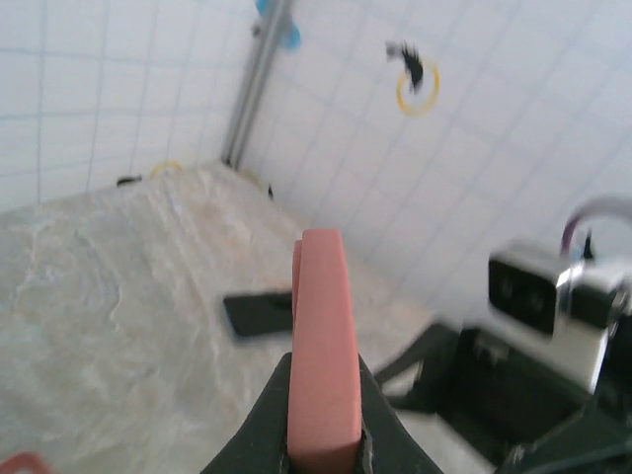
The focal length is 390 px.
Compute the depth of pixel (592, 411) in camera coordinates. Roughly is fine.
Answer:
roughly 18 centimetres
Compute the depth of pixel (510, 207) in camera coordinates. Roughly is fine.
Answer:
roughly 62 centimetres
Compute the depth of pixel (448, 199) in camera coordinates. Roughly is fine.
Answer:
roughly 66 centimetres
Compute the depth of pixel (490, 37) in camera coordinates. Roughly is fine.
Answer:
roughly 56 centimetres
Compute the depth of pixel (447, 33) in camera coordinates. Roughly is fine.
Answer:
roughly 58 centimetres
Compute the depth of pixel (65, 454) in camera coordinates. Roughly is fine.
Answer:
roughly 32 centimetres
